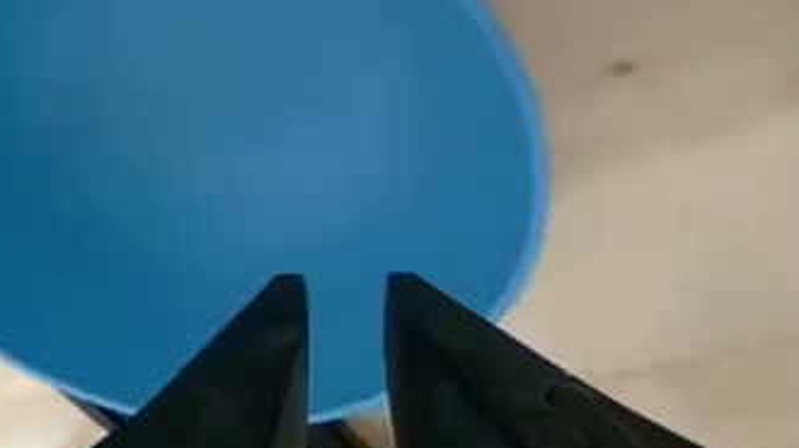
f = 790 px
Operator: Which way is the blue bowl at pixel (165, 119) from the fingertips, left or right, and how far? A rough figure will do. Spell it out.
Robot: Four centimetres left
Operator: What forward distance along the tool axis separates the fingertips from the blue bowl at pixel (165, 119)? A rough figure will do. Spell it out.
Robot: Eleven centimetres
